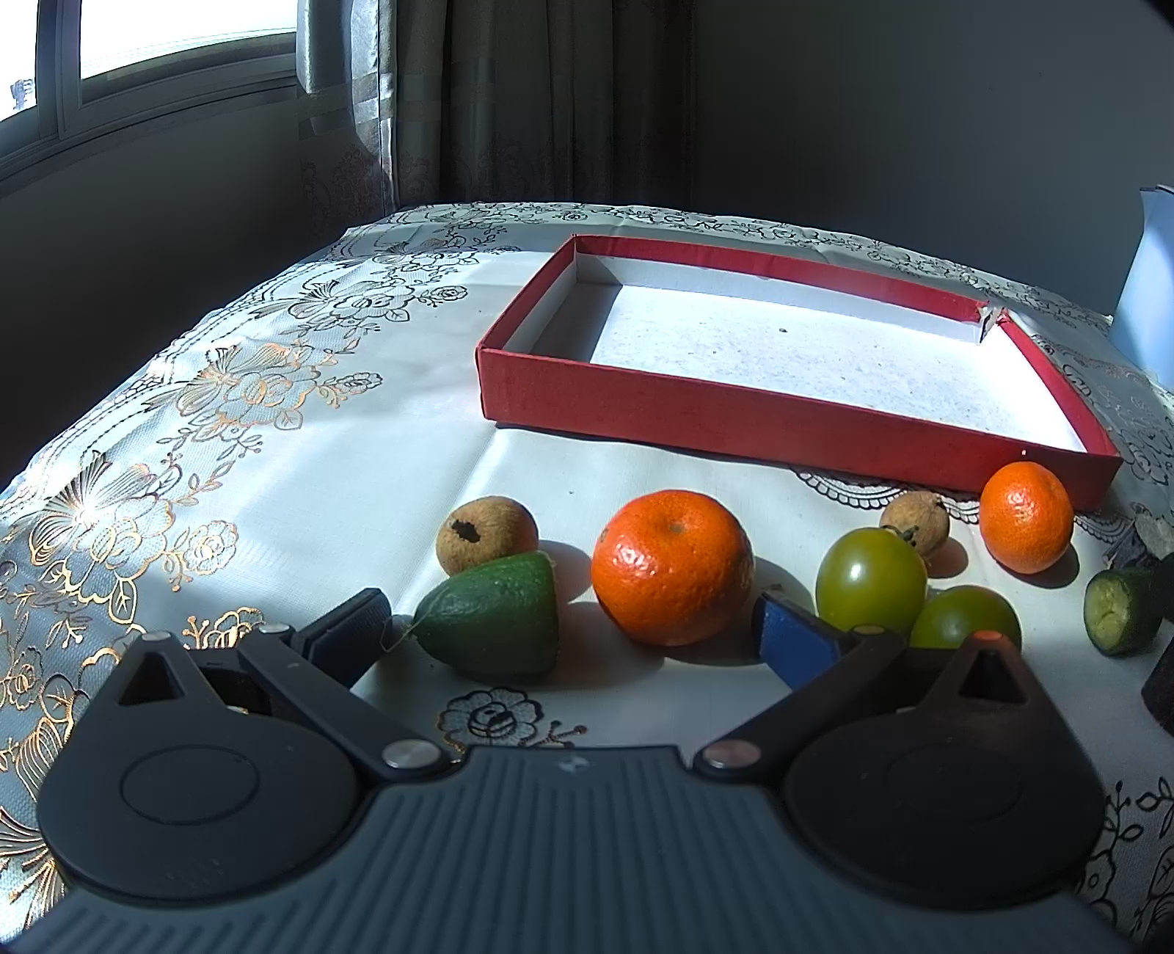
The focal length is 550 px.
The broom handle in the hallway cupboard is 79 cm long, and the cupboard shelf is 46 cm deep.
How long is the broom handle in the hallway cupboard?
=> 79 cm
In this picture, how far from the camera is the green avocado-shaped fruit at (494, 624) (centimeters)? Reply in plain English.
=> Measured from the camera, the green avocado-shaped fruit at (494, 624) is 12.6 cm away.
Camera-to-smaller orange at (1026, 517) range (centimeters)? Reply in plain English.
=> The smaller orange at (1026, 517) is at a depth of 14.7 cm.
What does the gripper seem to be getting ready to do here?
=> It seems to be getting ready to pick up one of the fruits or vegetables on the table.
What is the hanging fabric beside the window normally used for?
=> Blocking light and giving privacy
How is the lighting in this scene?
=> Bright sunlight falls across the table, while the walls and curtain behind are quite dark.
